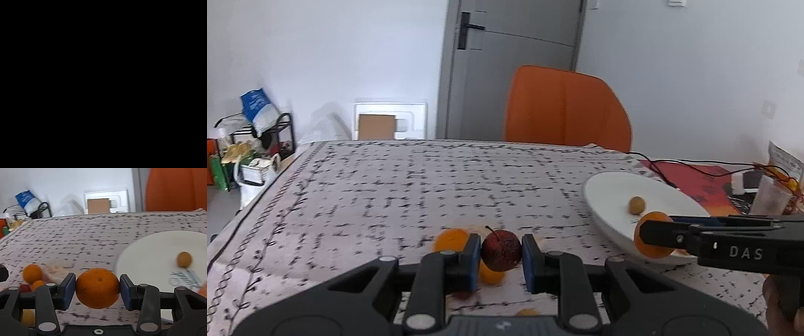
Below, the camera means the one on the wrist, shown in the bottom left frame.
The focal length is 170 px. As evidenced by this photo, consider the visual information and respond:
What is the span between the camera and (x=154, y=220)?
0.447 m

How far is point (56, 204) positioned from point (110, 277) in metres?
1.974

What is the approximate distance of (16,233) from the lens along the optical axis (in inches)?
20.86

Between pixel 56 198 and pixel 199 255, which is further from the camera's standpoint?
pixel 56 198

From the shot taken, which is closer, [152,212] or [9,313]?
[9,313]

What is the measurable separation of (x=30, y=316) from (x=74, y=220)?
1.258 ft

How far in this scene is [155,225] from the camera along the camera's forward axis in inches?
16.20

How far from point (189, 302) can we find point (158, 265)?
0.207 m

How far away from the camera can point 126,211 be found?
1727mm

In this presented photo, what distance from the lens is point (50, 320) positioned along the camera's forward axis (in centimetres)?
6.3

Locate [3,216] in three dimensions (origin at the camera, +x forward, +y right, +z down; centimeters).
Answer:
(212.6, -141.4, -47.0)

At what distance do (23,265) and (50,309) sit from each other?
306 mm

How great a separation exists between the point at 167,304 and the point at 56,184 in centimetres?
196.0

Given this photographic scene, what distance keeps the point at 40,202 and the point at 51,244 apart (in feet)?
5.628

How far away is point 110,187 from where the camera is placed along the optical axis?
65.82 inches

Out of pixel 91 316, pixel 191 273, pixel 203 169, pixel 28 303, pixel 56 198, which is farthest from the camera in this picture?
pixel 56 198

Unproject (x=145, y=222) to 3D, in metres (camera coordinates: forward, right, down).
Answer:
(0.440, 0.111, -0.075)

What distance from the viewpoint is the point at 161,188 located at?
64.4 cm

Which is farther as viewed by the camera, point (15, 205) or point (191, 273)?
point (15, 205)

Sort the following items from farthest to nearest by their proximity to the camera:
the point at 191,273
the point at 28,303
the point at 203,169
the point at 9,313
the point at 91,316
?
the point at 203,169, the point at 191,273, the point at 91,316, the point at 28,303, the point at 9,313

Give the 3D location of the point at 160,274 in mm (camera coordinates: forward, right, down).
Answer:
(265, 90, 37)

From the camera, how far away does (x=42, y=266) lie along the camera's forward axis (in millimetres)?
329

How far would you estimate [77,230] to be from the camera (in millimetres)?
459
